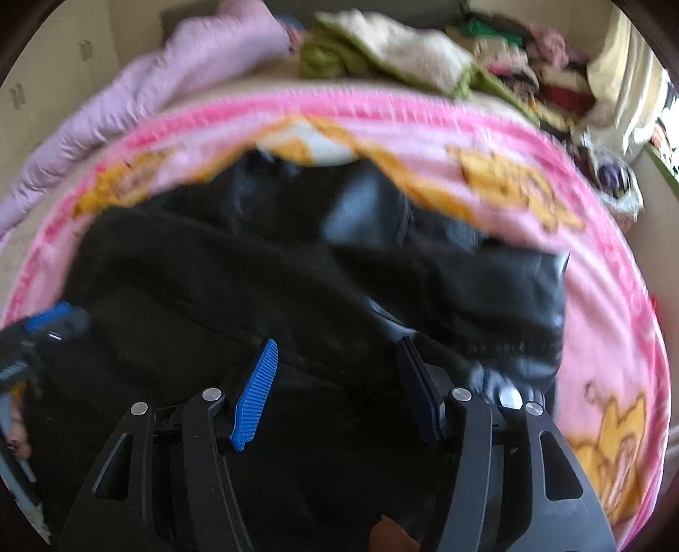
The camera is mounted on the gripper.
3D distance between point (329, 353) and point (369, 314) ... 1 inch
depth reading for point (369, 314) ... 5 inches
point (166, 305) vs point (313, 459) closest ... point (313, 459)
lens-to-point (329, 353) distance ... 5 inches
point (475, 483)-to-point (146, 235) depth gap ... 5 inches
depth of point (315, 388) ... 5 inches
